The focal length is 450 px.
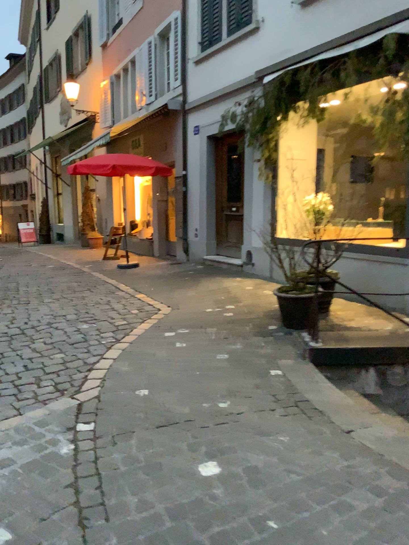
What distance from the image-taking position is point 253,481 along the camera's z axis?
2117mm

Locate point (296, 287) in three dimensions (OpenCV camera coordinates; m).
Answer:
(0.87, 0.20, 4.27)

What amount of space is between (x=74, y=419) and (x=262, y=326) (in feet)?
7.90

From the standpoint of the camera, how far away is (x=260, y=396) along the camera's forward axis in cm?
303

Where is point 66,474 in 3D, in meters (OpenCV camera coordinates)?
(-0.67, 1.02, 2.21)

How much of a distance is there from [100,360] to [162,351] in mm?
531

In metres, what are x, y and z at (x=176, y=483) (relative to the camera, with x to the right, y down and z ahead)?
(-0.13, 1.02, 2.13)

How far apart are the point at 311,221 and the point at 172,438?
9.48 feet

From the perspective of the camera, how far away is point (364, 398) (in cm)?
362

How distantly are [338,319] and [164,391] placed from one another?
87.9 inches

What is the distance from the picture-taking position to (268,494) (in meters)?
2.02

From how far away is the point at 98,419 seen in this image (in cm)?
276

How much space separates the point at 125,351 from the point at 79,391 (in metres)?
0.83

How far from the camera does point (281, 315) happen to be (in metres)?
4.56

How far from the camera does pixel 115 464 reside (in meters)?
2.29

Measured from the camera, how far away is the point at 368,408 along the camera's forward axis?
2.97 meters

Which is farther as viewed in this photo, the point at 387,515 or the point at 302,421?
the point at 302,421

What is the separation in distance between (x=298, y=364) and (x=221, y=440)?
4.48ft

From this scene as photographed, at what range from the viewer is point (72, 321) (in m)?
4.93
